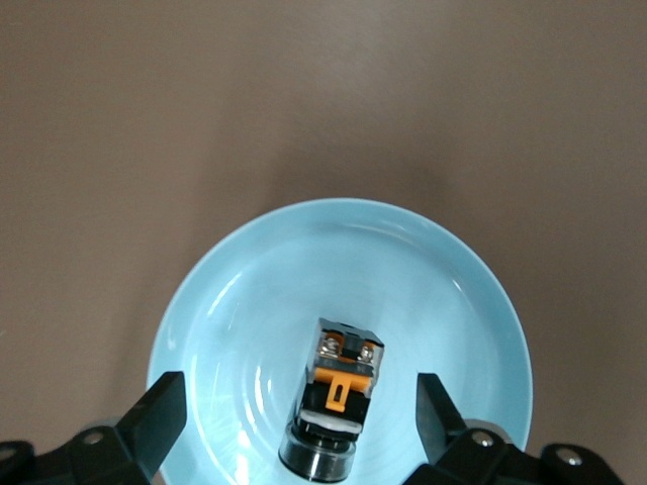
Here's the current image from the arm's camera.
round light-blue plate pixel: 445,302
